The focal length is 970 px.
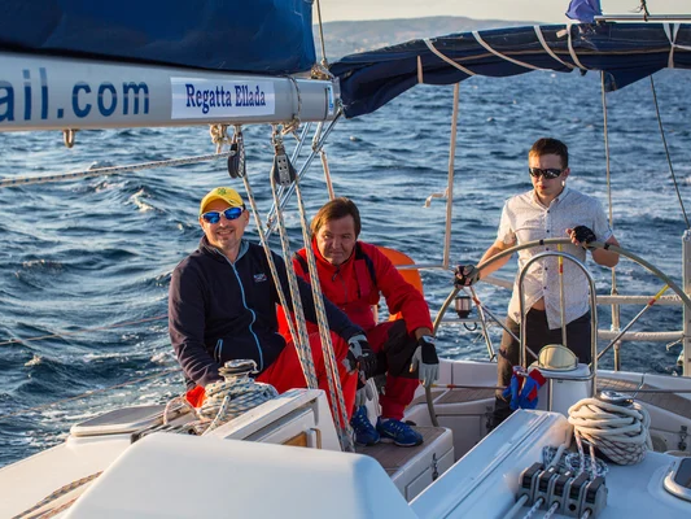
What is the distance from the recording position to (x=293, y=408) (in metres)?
2.48

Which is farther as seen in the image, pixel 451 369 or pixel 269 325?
pixel 451 369

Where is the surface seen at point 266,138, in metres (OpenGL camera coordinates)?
(-1.64, 2.51, -20.11)

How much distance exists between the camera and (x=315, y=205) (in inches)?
485

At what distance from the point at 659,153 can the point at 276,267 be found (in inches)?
769

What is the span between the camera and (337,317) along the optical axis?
3.39m

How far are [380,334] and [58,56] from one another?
2.30m

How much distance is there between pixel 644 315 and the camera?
8844 mm

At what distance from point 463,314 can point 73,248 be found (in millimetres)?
6376

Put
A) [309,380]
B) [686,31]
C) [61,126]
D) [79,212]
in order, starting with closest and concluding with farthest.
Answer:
[61,126]
[309,380]
[686,31]
[79,212]

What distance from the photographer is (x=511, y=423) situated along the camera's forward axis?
266 centimetres

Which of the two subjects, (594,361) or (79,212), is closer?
(594,361)

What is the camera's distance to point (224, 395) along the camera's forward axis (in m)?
2.55

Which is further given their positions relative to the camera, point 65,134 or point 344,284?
point 344,284

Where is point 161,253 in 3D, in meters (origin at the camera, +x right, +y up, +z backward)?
(-1.92, 0.06, -10.10)

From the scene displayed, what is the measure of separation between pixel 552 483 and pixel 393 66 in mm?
2441

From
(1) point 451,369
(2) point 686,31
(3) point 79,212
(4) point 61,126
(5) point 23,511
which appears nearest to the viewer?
(4) point 61,126

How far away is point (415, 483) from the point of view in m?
3.12

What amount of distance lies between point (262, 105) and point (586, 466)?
1.25m

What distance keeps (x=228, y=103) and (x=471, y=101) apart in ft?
121

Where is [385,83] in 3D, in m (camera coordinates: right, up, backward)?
(0.18, 0.78, -4.33)

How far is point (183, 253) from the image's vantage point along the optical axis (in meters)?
10.1

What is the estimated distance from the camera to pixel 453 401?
14.8 ft
